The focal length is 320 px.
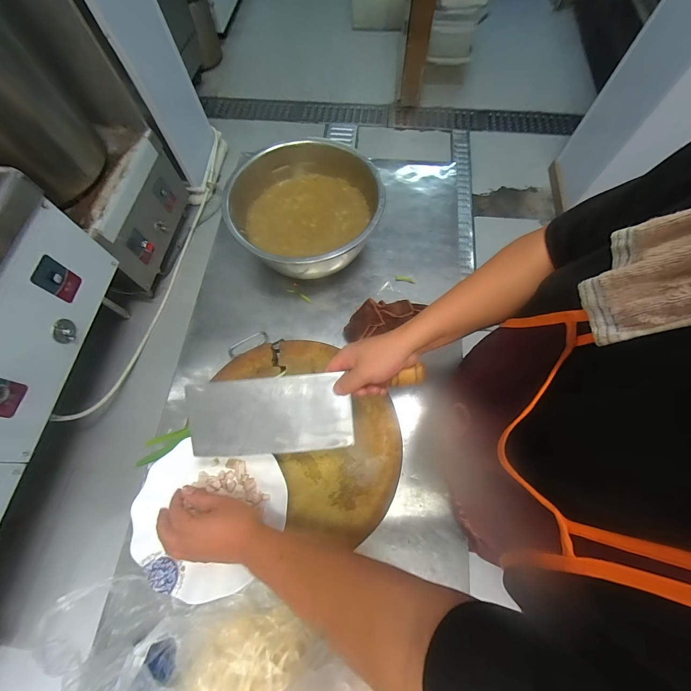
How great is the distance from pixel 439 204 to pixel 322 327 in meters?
0.44

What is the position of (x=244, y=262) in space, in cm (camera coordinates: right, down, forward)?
(-23.7, -19.5, 74.8)

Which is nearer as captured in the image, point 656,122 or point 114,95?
point 656,122

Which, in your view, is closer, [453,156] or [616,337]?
[616,337]

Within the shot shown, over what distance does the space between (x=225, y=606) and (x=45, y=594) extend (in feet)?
4.90

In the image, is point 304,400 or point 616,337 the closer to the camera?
point 616,337

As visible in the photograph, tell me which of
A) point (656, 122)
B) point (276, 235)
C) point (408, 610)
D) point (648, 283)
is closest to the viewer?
point (648, 283)

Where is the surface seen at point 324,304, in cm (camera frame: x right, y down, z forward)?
(-4.8, -9.3, 72.2)

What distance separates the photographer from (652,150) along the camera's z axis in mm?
1355

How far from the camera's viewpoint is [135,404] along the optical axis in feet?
5.03

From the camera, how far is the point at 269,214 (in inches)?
29.23

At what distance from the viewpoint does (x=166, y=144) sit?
1.73 metres

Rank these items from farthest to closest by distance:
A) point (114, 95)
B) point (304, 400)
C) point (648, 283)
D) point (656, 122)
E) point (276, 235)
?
point (114, 95), point (656, 122), point (276, 235), point (304, 400), point (648, 283)

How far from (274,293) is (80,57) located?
1.52m

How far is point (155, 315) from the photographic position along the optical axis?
167.7 centimetres

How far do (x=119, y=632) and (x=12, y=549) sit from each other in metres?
1.27

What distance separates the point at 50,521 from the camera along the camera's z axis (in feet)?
4.43

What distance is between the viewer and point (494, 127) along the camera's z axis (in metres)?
2.18

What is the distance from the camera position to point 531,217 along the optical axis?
71.04 inches

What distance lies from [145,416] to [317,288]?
1.30 metres

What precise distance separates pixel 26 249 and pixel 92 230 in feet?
0.96

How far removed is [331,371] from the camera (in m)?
0.44

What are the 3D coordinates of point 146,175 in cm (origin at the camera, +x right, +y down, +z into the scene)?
(-93.1, -79.3, 149.3)
